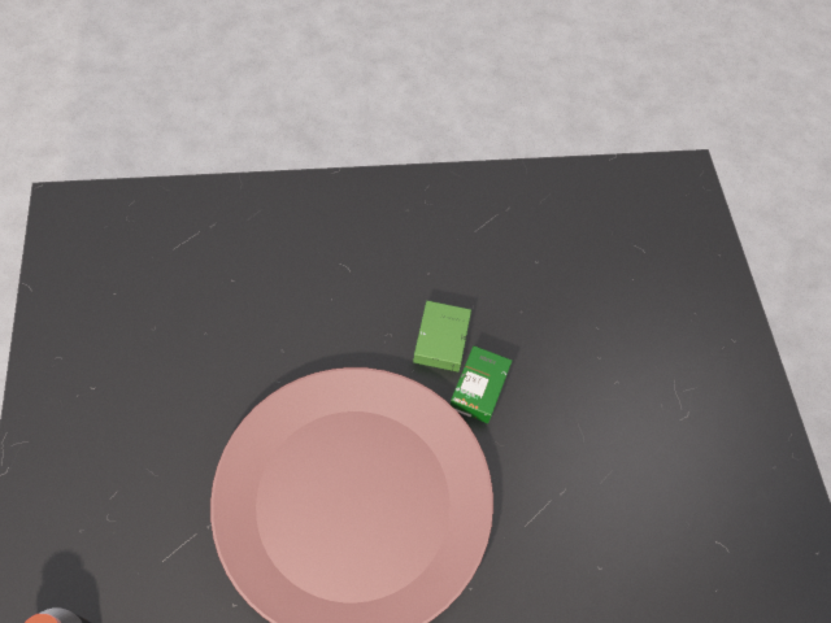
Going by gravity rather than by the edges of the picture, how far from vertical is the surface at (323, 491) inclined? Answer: 90°.
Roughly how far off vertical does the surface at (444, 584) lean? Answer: 60°.
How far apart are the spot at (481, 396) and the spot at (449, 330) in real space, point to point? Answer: 3 inches.
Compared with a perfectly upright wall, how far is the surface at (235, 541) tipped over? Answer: 60°.
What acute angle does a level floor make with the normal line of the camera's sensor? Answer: 62°.
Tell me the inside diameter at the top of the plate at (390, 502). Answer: 10 inches.
